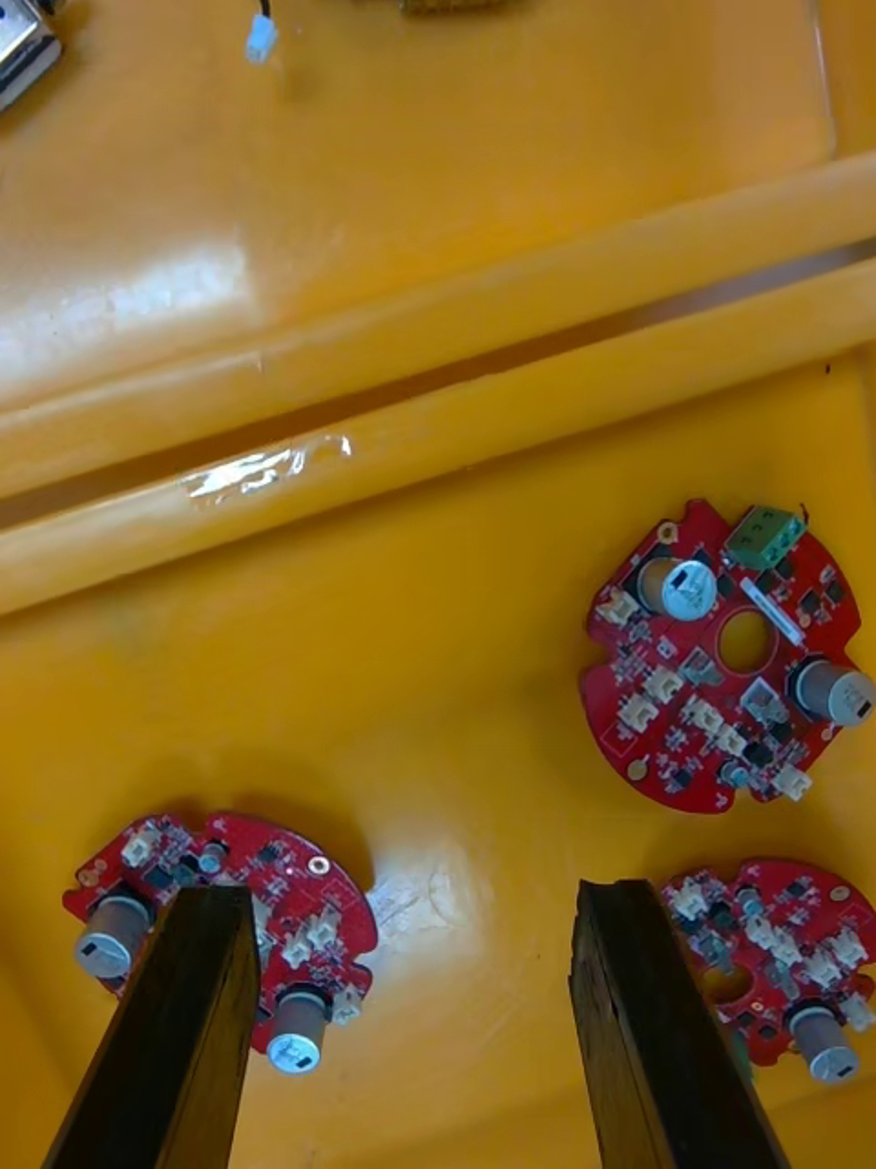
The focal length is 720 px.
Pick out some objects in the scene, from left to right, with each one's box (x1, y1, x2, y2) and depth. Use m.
- yellow plastic tray: [0, 0, 876, 1169], 0.131 m
- red circuit board: [62, 813, 378, 1052], 0.209 m
- silver metal part: [75, 895, 150, 979], 0.203 m
- silver metal part: [199, 842, 226, 875], 0.201 m
- white wire connector: [246, 13, 279, 64], 0.156 m
- silver metal part: [266, 990, 327, 1074], 0.213 m
- white wire connector: [281, 924, 312, 970], 0.209 m
- white wire connector: [332, 986, 361, 1025], 0.217 m
- red circuit board: [579, 500, 860, 813], 0.211 m
- silver metal part: [637, 557, 717, 621], 0.187 m
- red circuit board: [661, 858, 876, 1065], 0.227 m
- white wire connector: [668, 877, 708, 921], 0.219 m
- silver metal part: [717, 760, 752, 789], 0.209 m
- silver metal part: [735, 886, 763, 919], 0.223 m
- silver metal part: [788, 1006, 860, 1083], 0.233 m
- silver metal part: [794, 659, 876, 725], 0.201 m
- white wire connector: [829, 928, 869, 970], 0.229 m

